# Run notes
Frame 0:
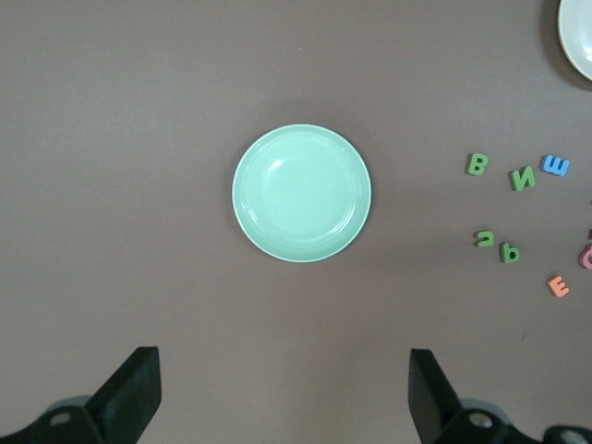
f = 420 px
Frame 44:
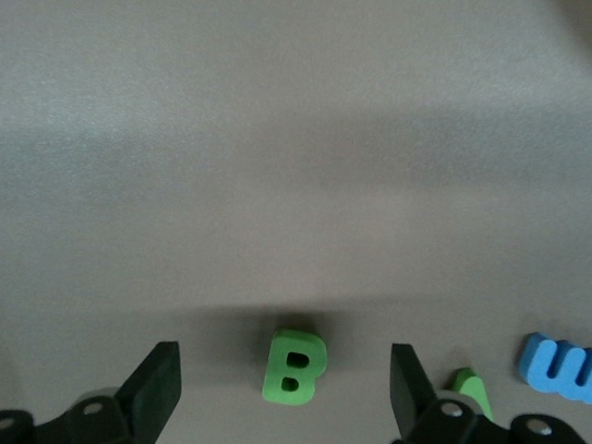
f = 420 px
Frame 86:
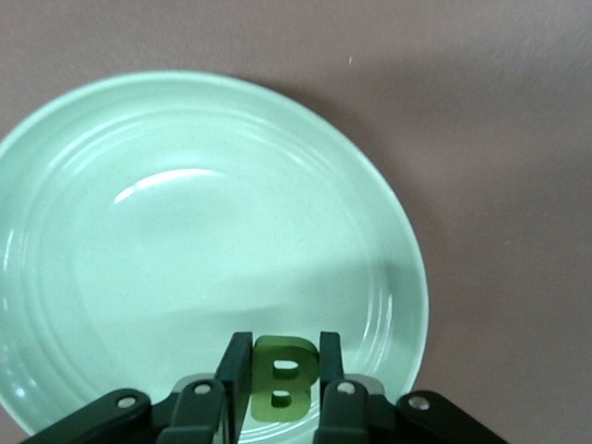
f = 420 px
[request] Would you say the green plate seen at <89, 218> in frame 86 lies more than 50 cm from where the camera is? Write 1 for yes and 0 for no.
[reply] 0
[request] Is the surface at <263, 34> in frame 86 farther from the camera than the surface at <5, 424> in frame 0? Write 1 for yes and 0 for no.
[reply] 0
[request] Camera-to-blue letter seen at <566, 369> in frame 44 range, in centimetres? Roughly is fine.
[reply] 18 cm
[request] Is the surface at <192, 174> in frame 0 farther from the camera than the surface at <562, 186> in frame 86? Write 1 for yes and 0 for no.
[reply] 1
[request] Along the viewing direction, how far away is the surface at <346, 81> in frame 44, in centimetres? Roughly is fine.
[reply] 17 cm
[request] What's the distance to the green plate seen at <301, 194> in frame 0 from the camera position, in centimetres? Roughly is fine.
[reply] 63 cm
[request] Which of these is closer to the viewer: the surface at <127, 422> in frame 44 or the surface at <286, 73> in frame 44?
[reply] the surface at <127, 422> in frame 44
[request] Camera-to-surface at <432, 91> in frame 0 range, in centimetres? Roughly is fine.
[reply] 61 cm
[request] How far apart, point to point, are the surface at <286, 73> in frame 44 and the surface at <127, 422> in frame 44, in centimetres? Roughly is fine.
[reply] 13 cm
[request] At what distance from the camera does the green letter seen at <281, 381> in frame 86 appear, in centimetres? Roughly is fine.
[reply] 15 cm
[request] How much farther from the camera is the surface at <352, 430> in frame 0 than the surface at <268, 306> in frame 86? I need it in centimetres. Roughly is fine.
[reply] 50 cm
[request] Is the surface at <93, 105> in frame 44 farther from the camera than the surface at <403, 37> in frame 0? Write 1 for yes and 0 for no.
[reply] 0
